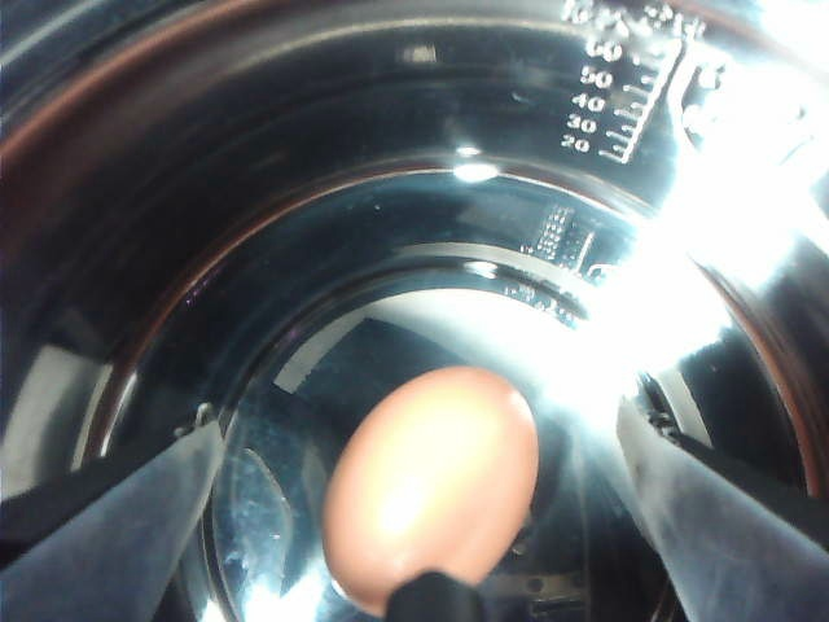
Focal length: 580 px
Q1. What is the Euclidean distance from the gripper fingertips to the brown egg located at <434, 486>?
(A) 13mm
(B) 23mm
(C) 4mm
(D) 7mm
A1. (B) 23mm

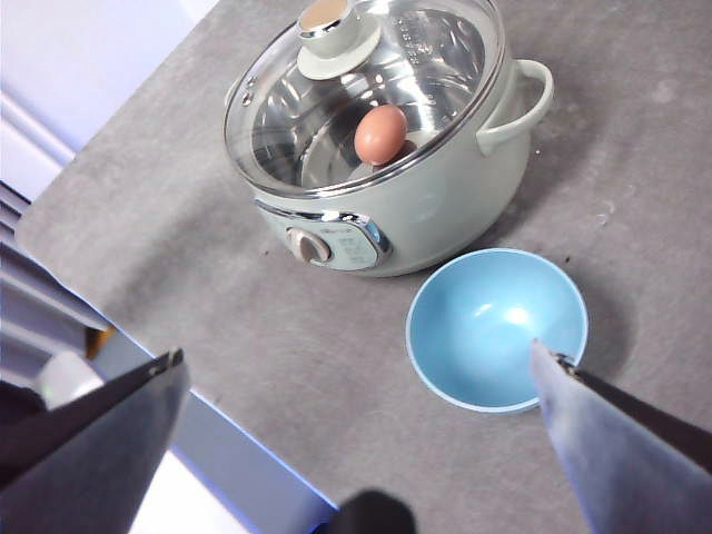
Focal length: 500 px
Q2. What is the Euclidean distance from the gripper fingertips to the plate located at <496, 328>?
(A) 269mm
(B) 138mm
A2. (A) 269mm

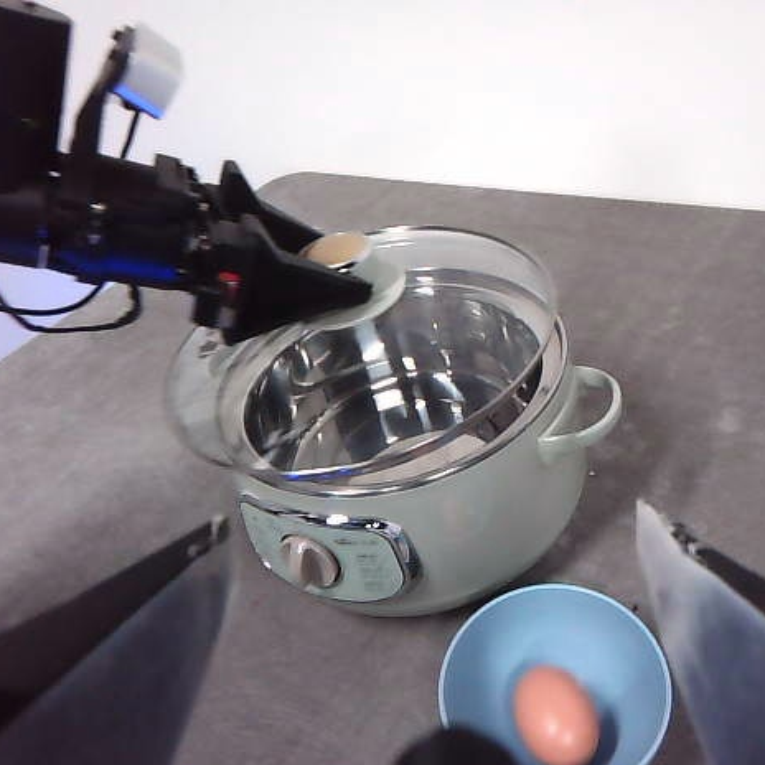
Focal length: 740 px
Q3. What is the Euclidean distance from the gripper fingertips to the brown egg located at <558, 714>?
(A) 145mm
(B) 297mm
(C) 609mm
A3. (B) 297mm

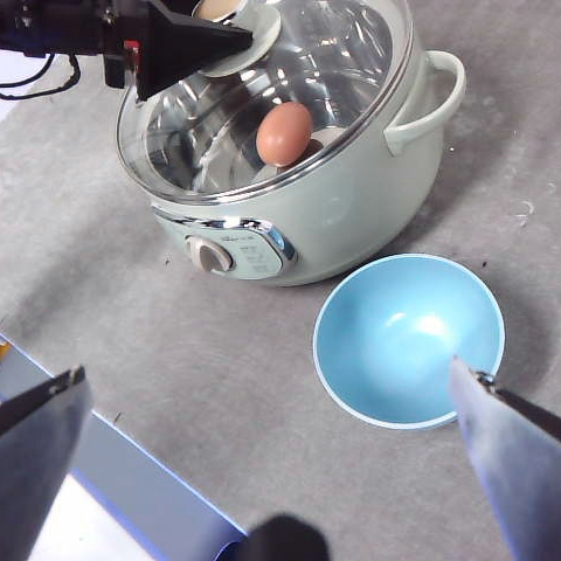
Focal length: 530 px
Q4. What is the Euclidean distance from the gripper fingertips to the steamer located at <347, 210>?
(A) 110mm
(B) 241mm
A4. (B) 241mm

